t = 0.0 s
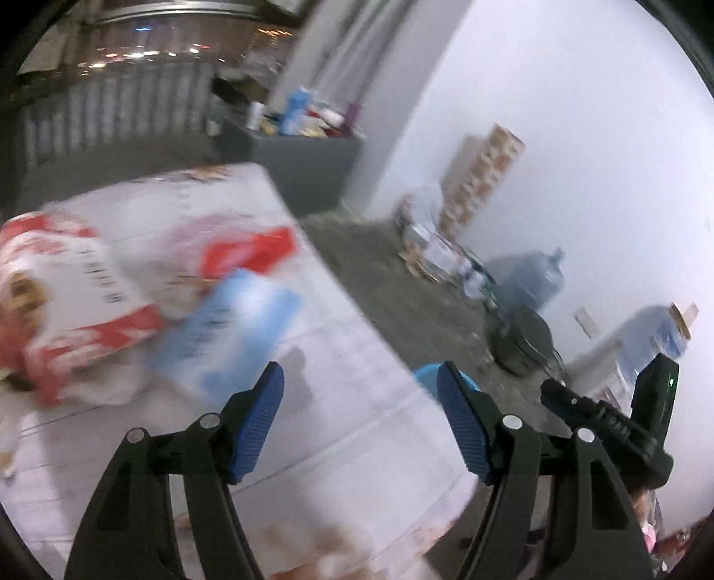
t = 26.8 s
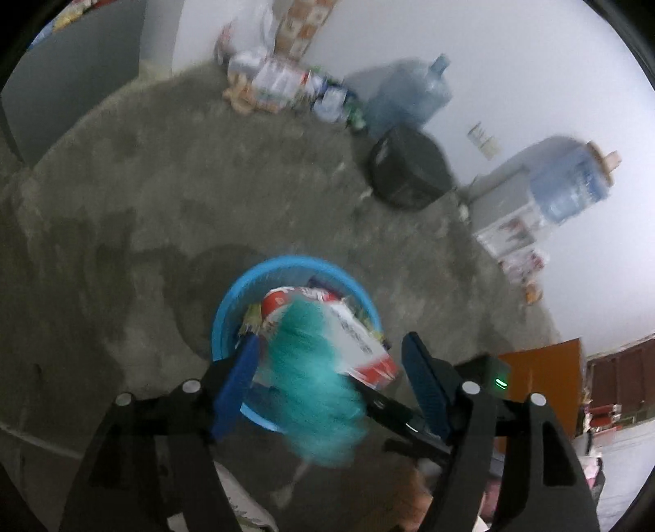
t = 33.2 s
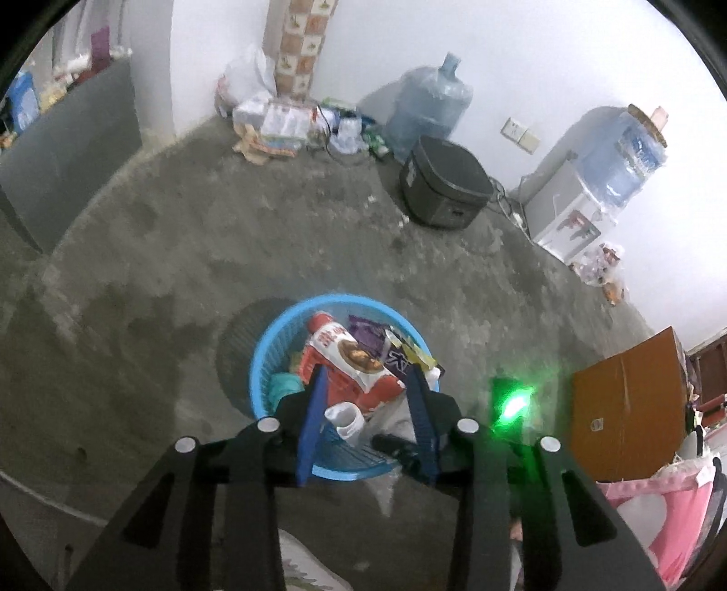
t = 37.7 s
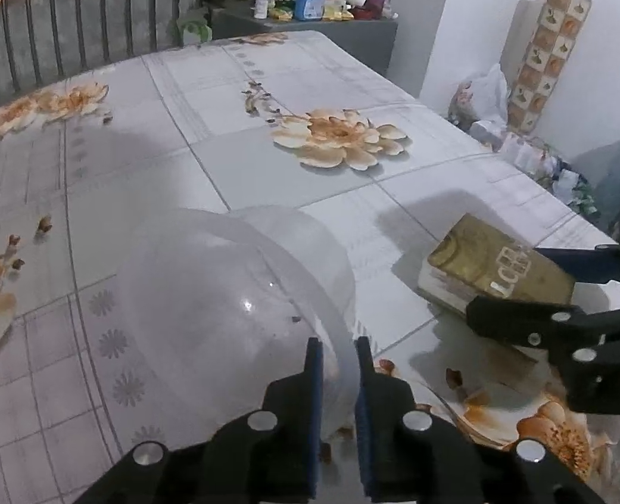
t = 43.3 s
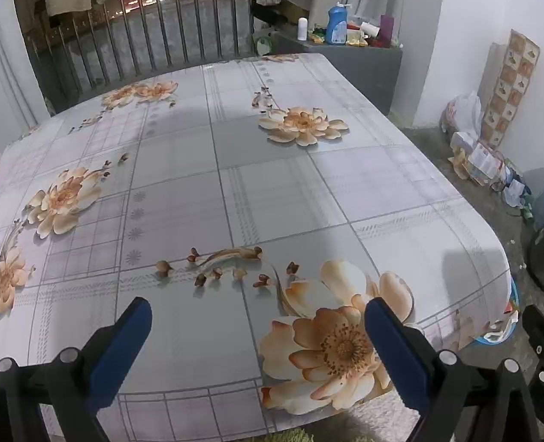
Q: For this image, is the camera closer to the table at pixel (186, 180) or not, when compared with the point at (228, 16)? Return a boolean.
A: true
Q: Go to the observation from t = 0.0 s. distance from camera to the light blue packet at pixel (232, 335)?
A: I'd say 0.189 meters.
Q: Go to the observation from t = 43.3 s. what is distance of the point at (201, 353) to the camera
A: Looks like 0.145 meters.
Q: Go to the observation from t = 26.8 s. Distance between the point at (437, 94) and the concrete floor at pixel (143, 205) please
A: About 0.986 meters.
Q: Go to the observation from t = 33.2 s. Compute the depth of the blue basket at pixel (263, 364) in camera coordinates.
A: The camera is 0.320 meters from the blue basket at pixel (263, 364).
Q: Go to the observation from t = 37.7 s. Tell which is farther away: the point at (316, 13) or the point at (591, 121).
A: The point at (591, 121) is further away.
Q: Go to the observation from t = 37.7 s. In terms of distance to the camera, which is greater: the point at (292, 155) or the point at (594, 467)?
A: The point at (292, 155) is more distant.
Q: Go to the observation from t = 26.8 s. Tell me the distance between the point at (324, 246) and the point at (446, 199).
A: Roughly 0.726 meters in a straight line.
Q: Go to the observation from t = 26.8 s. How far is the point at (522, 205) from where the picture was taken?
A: 0.799 meters from the camera.
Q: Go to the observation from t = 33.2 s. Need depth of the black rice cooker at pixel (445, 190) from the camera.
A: The camera is 0.682 meters from the black rice cooker at pixel (445, 190).
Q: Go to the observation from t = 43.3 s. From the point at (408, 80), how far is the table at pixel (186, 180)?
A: The distance is about 1.345 meters.
